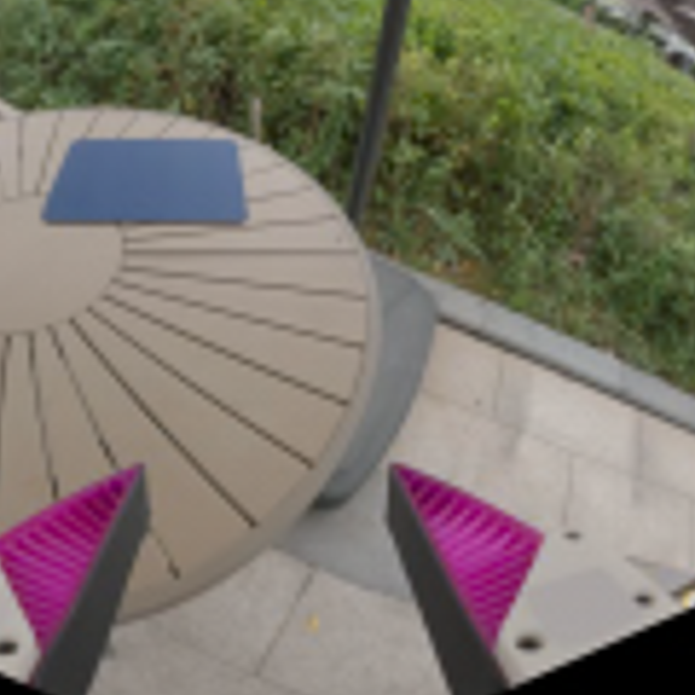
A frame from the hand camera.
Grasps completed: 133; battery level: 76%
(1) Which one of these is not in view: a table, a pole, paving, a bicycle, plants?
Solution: Bicycle
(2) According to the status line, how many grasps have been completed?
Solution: The status line says 133 grasps have been completed.
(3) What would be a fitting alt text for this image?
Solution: A gripper faces a round outdoor table with a blue mat on top, beside thick greenery.
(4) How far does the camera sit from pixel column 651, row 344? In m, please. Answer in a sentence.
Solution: The camera is separated from pixel column 651, row 344 by 1.70m.
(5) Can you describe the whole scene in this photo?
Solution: An outdoor round table with a slatted tan top stands on a paved patio, with a flat blue rectangular mat lying on it. Behind it are a dark pole and a bank of leafy green plants. Two gripper fingers with ribbed magenta pads reach in from the bottom of the view.
